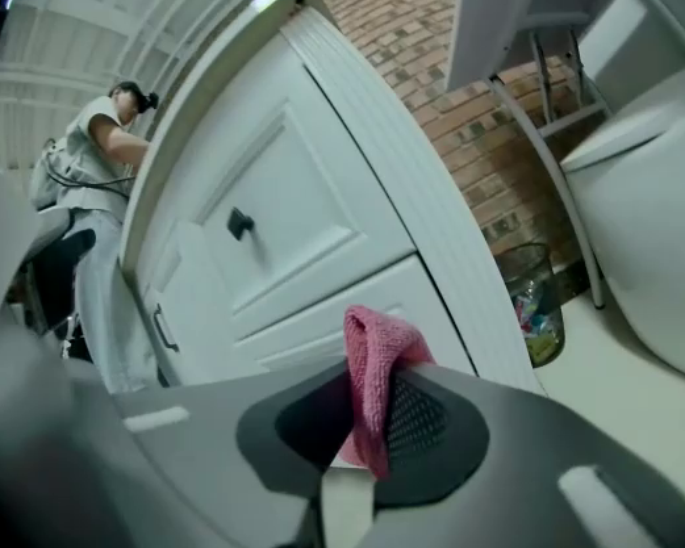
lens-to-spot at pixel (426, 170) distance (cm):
12.7
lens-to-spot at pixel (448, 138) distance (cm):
45.8
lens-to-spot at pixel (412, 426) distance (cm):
7.3
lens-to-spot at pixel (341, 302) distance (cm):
18.1
